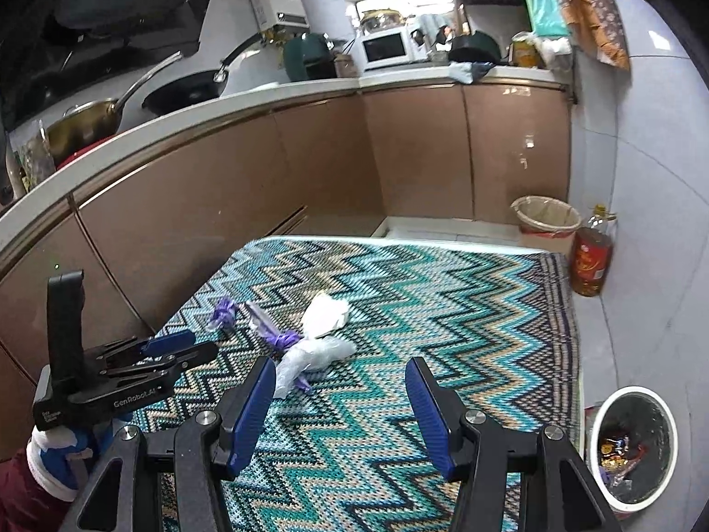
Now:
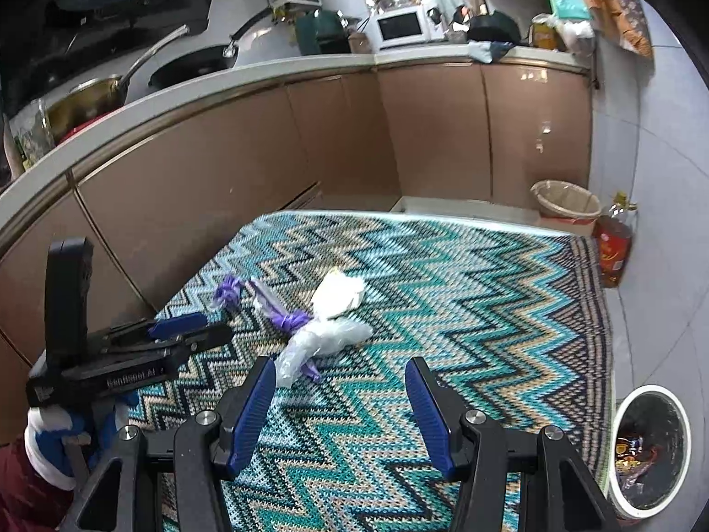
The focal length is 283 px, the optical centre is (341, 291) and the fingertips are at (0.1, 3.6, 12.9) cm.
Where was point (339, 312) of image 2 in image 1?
[326, 332]
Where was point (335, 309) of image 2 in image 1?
[323, 329]
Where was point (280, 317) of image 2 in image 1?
[274, 336]
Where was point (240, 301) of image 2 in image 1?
[236, 322]
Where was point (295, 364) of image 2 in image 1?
[288, 377]
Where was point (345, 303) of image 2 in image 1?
[332, 323]
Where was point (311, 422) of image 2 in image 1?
[303, 428]
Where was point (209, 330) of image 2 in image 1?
[201, 347]
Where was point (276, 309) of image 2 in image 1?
[270, 329]
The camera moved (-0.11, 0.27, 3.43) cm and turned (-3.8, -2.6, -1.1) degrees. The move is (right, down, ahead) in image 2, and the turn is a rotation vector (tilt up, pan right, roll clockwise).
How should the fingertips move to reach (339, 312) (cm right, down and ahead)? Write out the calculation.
Match in image 1: (326, 332)
Lens distortion: small
Without the rotation = (326, 332) rotated by (3.8, 2.6, 1.1) degrees = (338, 313)
Shift in x = 338 - 339 = -1 px, too small to triangulate
Depth ≈ 29.1 cm
Right of the camera = (x - centre x) · depth / focal length = (339 - 341) · 29.1 / 283 = -0.2 cm
Down from the camera = (y - centre y) · depth / focal length = (312 - 291) · 29.1 / 283 = 2.2 cm
From the fingertips = (right, down, depth) - fingertips = (-0.2, 2.2, 29.1) - (0.1, 3.6, 12.9) = (-0.3, -1.4, 16.2) cm
If I closed now, would that point be between the fingertips? no
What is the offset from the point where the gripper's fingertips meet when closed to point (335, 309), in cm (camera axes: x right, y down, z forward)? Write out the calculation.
Match in image 1: (323, 329)
Lens distortion: small
Without the rotation = (323, 329) rotated by (3.8, 2.6, 1.1) degrees = (335, 310)
Shift in y = 310 - 309 = 1 px, too small to triangulate
Depth ≈ 29.3 cm
Right of the camera = (x - centre x) · depth / focal length = (335 - 341) · 29.3 / 283 = -0.6 cm
Down from the camera = (y - centre y) · depth / focal length = (309 - 291) · 29.3 / 283 = 1.9 cm
From the fingertips = (right, down, depth) - fingertips = (-0.6, 1.9, 29.3) - (0.1, 3.6, 12.9) = (-0.7, -1.7, 16.4) cm
If I closed now, would that point be between the fingertips? no
